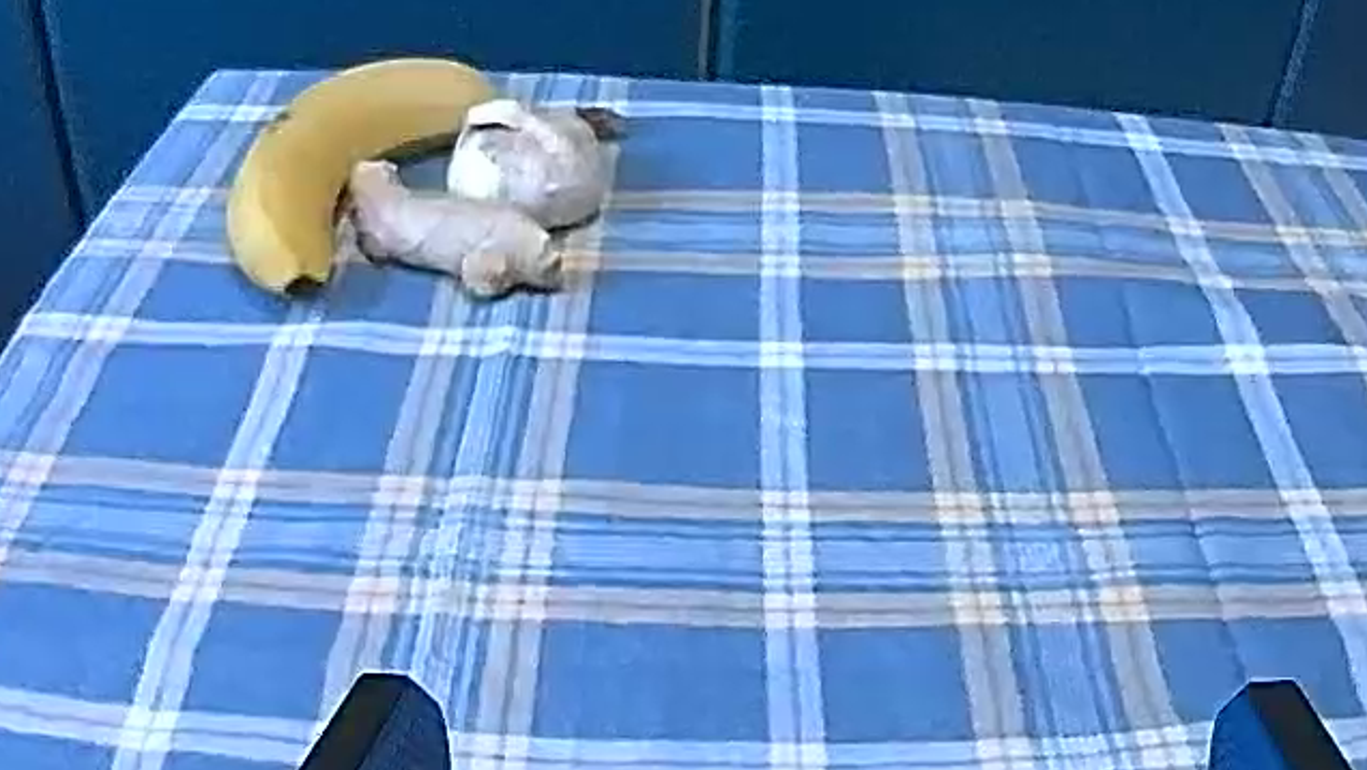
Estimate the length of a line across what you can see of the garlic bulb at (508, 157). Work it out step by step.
Physical size ≈ 5.6 cm
Endpoints: (452, 146), (610, 177)
Apparent size = √((610 − 452)² + (177 − 146)²) = 161 px
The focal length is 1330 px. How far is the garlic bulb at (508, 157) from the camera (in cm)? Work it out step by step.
Distance from the camera = focal length × physical size ÷ apparent size = 1330 × 5.6 ÷ 161 = 46.3 cm
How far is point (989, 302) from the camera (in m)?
0.443
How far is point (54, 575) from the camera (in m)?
0.304
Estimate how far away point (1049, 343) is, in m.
0.430
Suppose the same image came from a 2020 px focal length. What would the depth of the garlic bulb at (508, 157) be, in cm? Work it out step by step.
Distance from the camera = focal length × physical size ÷ apparent size = 2020 × 5.6 ÷ 161 = 70.3 cm
